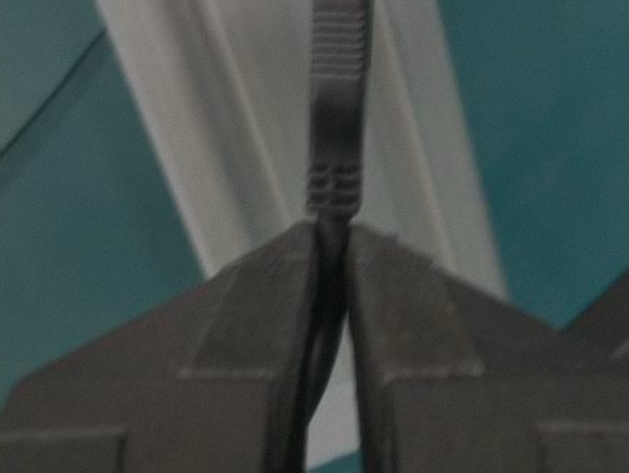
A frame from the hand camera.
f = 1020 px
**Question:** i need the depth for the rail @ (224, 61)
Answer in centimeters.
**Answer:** Approximately 20.6cm

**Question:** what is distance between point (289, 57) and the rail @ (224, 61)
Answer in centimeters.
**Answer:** Approximately 1.3cm

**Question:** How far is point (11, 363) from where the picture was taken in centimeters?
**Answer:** Approximately 24.2cm

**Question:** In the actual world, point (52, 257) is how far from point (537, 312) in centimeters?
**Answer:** Approximately 12.2cm

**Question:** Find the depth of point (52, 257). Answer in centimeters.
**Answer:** Approximately 23.3cm

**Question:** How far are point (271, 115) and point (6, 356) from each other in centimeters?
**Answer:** Approximately 8.7cm

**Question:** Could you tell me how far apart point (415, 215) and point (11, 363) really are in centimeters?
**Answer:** Approximately 10.1cm

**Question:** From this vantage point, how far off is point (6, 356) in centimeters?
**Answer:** Approximately 24.1cm

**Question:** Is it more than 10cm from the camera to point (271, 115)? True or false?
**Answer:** True

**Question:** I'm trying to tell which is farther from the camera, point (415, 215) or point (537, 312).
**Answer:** Point (537, 312)

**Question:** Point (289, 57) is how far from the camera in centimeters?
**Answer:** Approximately 20.7cm

